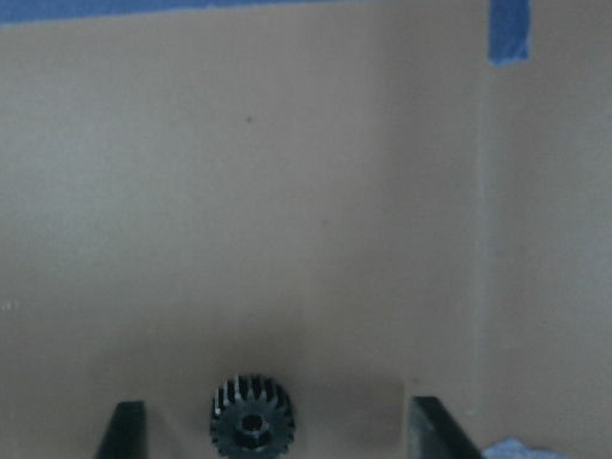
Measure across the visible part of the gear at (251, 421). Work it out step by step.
Real size ≈ 2.1 cm
Edges: (211, 421), (292, 421)
Size in pixels = 292 - 211 = 81 px
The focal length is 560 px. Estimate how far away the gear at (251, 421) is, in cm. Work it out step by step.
Depth = focal length × real size / size in pixels = 560 × 2.1 / 81 = 14.5 cm
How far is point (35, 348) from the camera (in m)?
0.148
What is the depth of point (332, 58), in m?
0.135
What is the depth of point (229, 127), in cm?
13.7
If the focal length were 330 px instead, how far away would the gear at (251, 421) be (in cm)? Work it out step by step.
Depth = focal length × real size / size in pixels = 330 × 2.1 / 81 = 8.6 cm
